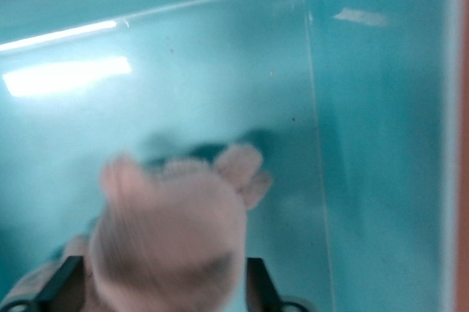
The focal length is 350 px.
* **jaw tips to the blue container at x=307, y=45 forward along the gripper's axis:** 0.05 metres.
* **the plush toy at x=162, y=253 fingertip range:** 0.02 metres.
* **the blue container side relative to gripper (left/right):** Right.
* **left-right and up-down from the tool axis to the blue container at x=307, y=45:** 0.08 metres to the right, 0.12 metres up.
